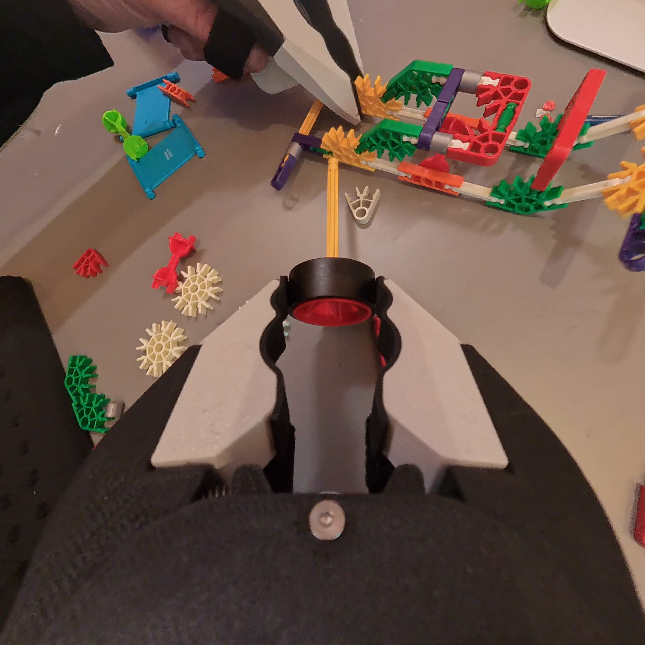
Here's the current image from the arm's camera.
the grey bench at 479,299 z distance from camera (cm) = 16.3
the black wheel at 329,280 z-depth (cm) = 12.9
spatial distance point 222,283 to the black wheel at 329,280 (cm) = 11.3
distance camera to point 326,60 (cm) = 16.7
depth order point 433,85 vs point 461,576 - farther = point 433,85
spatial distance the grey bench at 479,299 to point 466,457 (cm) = 12.1
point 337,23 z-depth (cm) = 16.9
